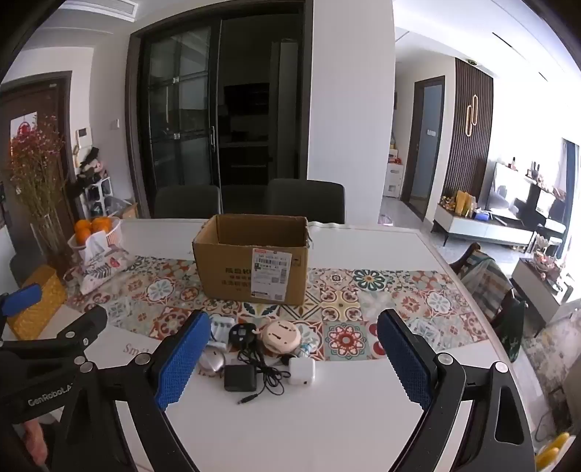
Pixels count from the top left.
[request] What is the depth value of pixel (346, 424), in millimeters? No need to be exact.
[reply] 252
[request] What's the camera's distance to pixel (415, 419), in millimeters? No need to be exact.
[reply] 238
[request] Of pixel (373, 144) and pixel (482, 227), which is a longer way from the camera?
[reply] pixel (482, 227)
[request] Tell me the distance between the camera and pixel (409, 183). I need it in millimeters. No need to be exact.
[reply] 3461
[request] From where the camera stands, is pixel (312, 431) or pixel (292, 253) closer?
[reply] pixel (312, 431)
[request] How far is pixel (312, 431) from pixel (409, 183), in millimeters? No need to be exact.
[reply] 3988
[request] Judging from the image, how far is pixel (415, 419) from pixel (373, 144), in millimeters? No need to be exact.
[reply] 1624
